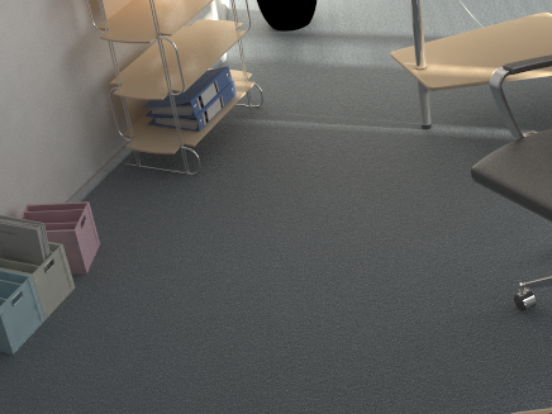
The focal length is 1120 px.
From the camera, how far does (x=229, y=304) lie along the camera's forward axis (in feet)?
12.7

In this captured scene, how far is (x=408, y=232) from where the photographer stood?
13.4ft

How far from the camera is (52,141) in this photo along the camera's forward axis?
4.38 metres

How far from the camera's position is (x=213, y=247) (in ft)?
13.7

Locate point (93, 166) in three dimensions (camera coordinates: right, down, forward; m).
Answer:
(-0.76, -0.17, 4.65)

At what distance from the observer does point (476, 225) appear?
13.3 ft

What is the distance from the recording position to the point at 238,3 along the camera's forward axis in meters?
6.04

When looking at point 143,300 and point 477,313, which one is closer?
point 477,313

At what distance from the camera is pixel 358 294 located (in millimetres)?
3815

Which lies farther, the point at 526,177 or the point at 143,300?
the point at 143,300

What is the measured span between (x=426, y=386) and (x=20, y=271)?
1.47m

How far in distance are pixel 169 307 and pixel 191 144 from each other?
876 millimetres

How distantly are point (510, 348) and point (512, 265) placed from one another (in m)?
0.42

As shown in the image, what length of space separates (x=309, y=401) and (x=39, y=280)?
1.07 meters

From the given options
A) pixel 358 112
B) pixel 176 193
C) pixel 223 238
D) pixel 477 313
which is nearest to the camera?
pixel 477 313

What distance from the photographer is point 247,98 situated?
5107 millimetres

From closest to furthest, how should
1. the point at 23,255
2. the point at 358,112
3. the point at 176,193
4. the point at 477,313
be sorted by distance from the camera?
the point at 477,313
the point at 23,255
the point at 176,193
the point at 358,112

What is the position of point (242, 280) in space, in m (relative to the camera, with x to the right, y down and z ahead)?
(-0.12, 0.26, 3.97)

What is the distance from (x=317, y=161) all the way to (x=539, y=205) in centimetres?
150

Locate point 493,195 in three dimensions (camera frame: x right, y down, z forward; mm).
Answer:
(807, -44, 4185)

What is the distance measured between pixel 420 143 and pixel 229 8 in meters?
1.85

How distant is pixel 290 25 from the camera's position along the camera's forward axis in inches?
221
